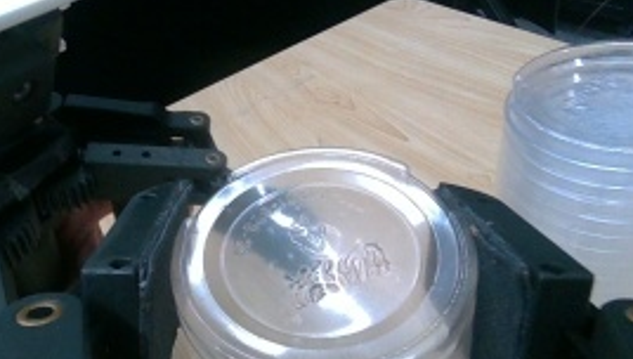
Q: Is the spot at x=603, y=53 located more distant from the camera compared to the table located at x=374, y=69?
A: no
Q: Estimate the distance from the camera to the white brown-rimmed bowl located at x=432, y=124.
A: can't see any white brown-rimmed bowl
